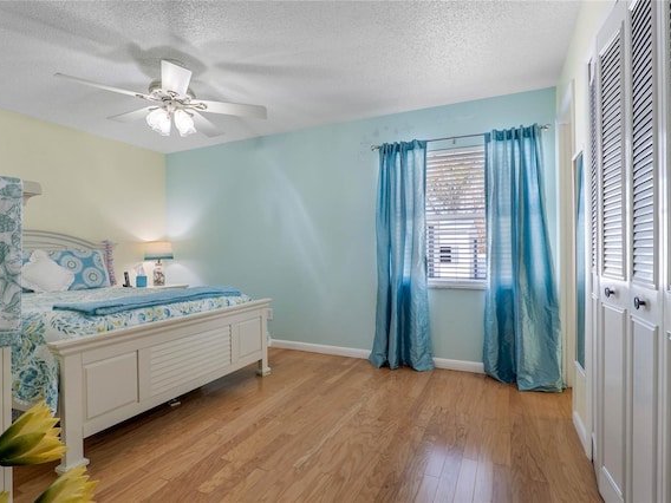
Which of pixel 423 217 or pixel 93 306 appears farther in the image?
pixel 423 217

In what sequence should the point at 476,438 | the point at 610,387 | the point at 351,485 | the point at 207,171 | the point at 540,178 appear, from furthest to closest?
1. the point at 207,171
2. the point at 540,178
3. the point at 476,438
4. the point at 351,485
5. the point at 610,387

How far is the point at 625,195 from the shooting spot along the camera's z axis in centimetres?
127

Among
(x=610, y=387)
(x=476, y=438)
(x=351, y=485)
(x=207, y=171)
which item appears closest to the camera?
(x=610, y=387)

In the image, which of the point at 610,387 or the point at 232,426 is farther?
the point at 232,426

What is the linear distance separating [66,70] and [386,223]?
110 inches

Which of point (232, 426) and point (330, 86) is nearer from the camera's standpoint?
point (232, 426)

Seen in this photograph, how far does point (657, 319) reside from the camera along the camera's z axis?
3.47 feet

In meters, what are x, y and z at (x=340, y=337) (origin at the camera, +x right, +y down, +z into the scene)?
(0.06, 0.91, 3.89)

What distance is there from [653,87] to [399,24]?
158cm

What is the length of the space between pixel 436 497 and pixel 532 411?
1.22 m

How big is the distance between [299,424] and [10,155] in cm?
368

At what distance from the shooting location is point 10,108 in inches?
135

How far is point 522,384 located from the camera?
286 cm

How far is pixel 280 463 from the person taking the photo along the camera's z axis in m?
1.92

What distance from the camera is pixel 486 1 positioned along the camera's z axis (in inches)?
79.5

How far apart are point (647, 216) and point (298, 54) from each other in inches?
88.7

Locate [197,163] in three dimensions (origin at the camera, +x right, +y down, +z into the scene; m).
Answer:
(-1.78, -1.14, 4.78)

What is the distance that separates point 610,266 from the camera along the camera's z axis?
1.47 meters

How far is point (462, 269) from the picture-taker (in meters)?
3.38

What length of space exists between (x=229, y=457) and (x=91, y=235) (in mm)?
3354

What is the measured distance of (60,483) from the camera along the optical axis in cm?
44

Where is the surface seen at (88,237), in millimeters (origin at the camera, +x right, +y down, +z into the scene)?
(-2764, -152, 4140)
